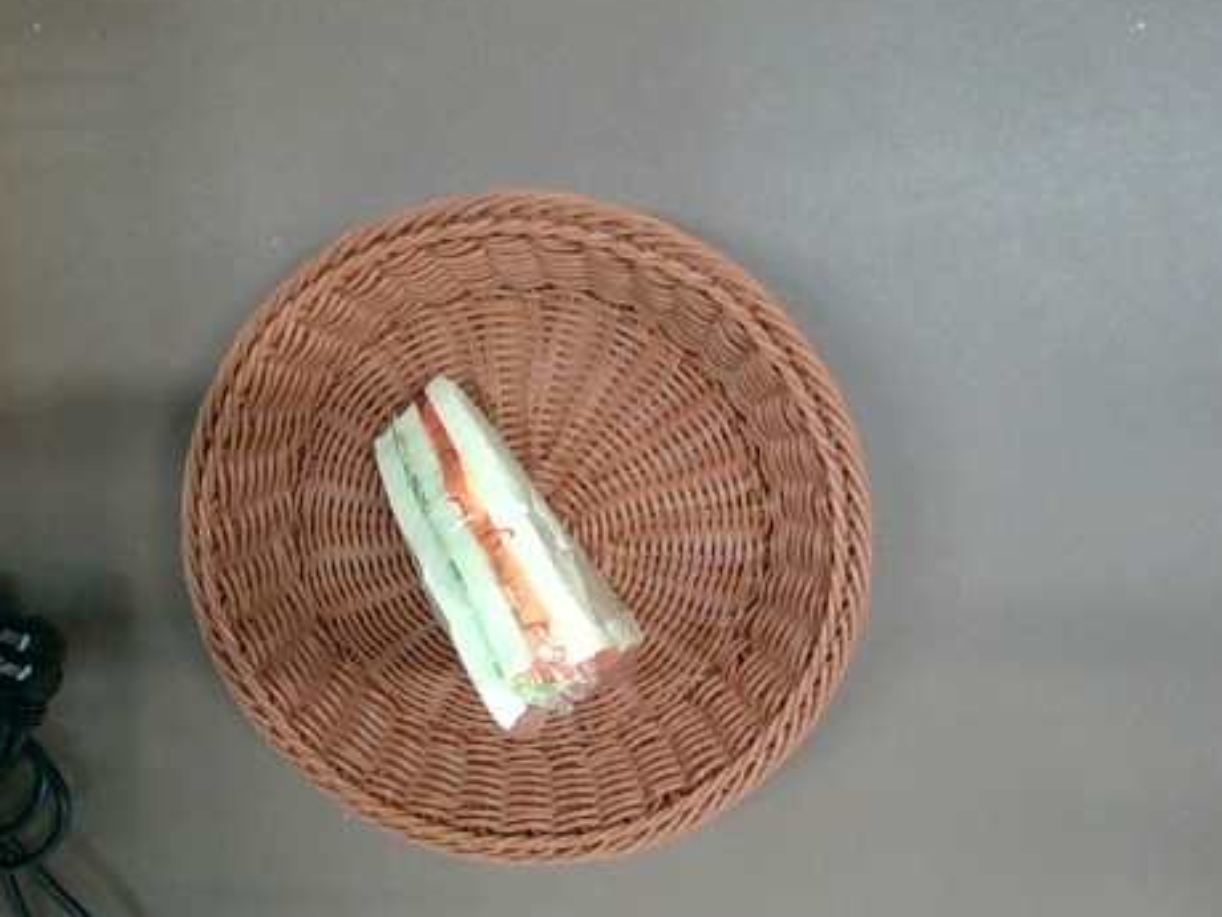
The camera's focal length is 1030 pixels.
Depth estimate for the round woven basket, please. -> 448 mm
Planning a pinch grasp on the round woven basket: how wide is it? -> 293 mm
